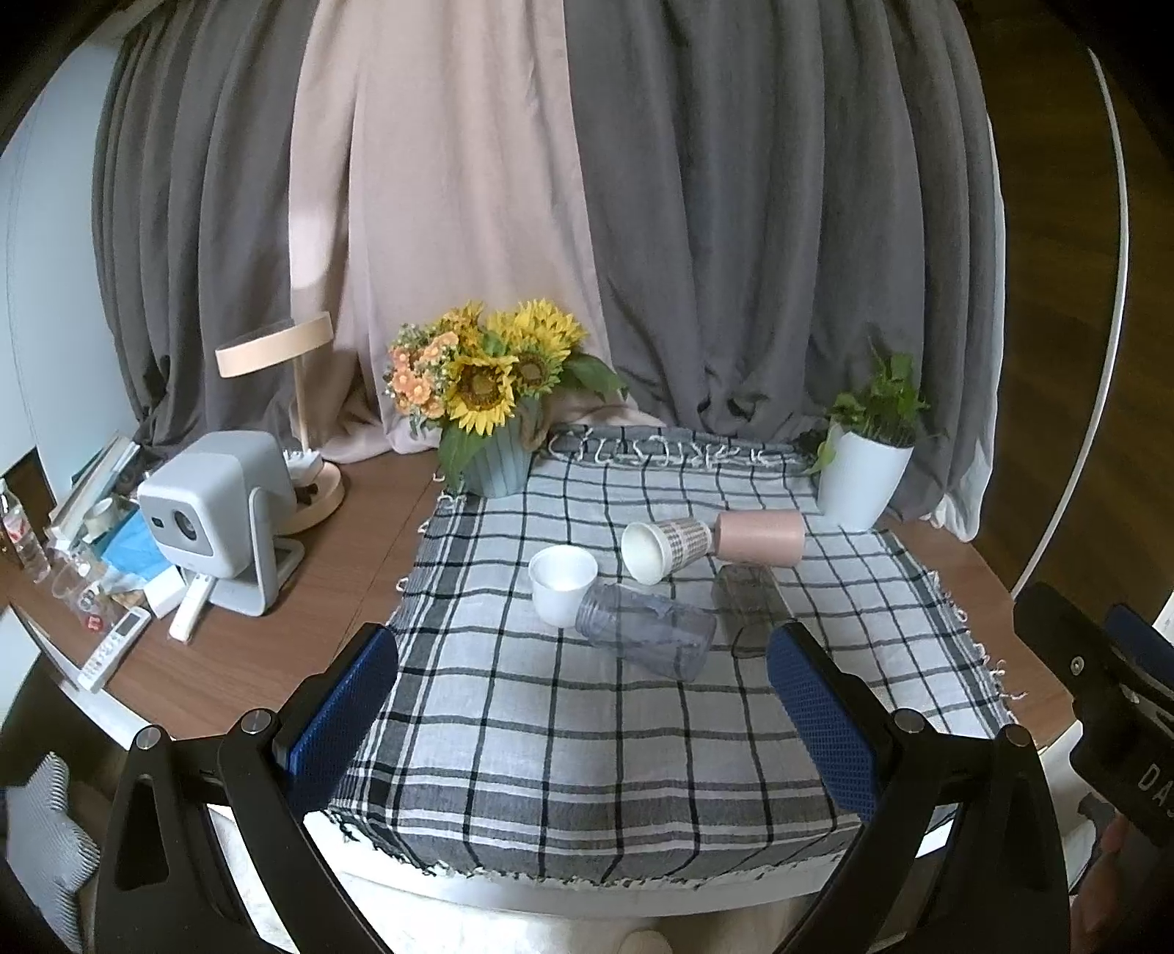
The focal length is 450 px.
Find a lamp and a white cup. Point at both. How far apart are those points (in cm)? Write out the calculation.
Lamp: at (279, 343), depth ≈ 43.4 cm
White cup: at (564, 571), depth ≈ 45.7 cm
Difference in the image plane ≈ 43.8 cm
Depth difference = 45.7 - 43.4 = 2.3 cm
Straight-line distance = √(difference in the image plane² + depth difference²) = √(43.8² + 2.3²) = 43.9 cm
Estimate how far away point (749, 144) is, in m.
0.464
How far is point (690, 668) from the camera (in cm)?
38.0
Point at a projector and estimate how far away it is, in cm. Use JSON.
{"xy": [213, 505], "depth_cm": 33.6}
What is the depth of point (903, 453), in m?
0.511
